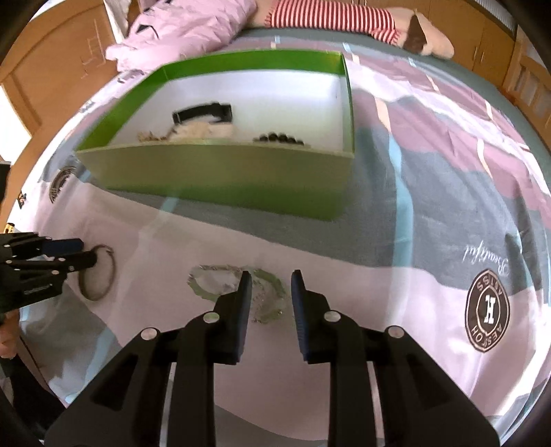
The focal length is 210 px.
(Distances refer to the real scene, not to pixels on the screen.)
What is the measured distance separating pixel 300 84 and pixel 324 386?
32.7 cm

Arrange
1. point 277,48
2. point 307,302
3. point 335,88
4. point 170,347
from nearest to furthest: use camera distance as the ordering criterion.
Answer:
point 170,347 < point 307,302 < point 277,48 < point 335,88

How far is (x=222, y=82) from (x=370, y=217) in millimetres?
273

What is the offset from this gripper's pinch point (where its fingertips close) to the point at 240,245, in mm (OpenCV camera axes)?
(-25, -20, 31)

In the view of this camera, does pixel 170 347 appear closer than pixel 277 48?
Yes

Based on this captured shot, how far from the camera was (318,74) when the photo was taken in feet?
0.730

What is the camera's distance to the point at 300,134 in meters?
0.213

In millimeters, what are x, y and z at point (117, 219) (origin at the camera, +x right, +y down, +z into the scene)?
(-167, -5, 185)

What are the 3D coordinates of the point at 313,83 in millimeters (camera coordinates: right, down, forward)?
(56, -189, 237)

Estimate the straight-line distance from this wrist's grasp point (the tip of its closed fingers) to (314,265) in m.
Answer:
0.035

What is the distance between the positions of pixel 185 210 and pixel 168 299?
8.0cm

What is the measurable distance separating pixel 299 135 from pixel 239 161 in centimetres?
11.5

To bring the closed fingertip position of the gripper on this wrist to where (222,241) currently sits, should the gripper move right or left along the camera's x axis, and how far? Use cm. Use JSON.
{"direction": "left", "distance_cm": 4.0}

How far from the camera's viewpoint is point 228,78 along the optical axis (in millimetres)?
251

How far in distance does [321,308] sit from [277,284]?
0.205 feet

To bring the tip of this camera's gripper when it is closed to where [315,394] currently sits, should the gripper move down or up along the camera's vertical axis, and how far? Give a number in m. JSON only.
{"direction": "down", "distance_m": 0.076}

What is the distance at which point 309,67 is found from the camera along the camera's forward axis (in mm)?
217

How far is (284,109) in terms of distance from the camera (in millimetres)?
240

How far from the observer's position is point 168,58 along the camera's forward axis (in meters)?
0.356

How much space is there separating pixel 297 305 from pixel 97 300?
19.1 cm

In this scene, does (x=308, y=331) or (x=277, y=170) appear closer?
(x=308, y=331)

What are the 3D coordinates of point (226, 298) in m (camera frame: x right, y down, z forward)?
(-0.021, 0.035, 0.092)

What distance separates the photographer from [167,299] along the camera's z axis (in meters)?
0.143

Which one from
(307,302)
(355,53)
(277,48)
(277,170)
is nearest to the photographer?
(307,302)

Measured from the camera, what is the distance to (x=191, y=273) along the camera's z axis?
0.153 metres

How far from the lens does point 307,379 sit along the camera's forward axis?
0.110 meters

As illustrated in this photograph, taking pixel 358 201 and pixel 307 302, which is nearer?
pixel 307 302
